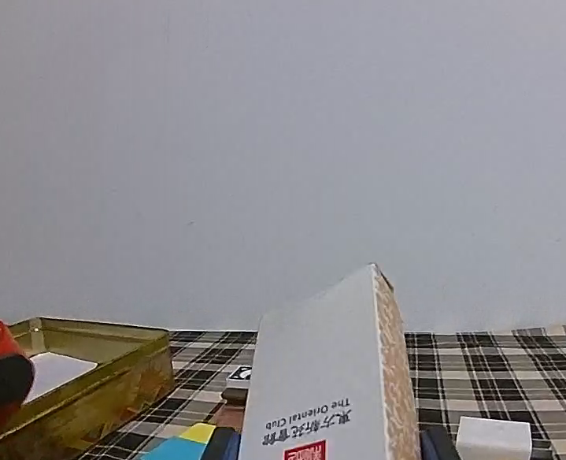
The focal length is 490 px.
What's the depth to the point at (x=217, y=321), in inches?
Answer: 23.9 inches
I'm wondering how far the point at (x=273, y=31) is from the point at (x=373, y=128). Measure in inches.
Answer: 6.8 inches
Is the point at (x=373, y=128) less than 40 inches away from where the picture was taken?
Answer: Yes
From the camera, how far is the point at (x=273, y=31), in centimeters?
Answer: 56.2 centimeters
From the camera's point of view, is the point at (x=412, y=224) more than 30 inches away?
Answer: No
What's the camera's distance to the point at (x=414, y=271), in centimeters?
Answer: 55.2 centimeters
